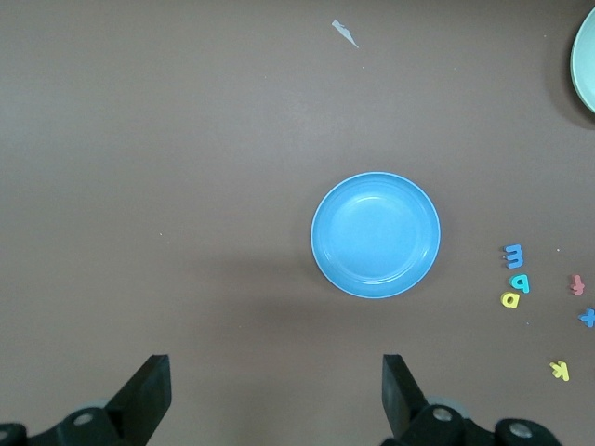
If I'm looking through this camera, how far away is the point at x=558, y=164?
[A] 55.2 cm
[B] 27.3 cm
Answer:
[A]
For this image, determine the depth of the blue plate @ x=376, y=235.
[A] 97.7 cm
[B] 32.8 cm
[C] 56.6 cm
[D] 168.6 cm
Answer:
[C]
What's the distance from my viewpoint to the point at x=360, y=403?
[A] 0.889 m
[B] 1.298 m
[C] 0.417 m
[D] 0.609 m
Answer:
[D]
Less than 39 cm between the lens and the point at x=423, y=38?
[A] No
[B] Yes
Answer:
[A]
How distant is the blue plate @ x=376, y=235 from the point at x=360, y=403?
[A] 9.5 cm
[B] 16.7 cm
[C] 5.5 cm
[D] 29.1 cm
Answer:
[D]
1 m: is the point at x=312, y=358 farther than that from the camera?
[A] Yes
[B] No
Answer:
[B]
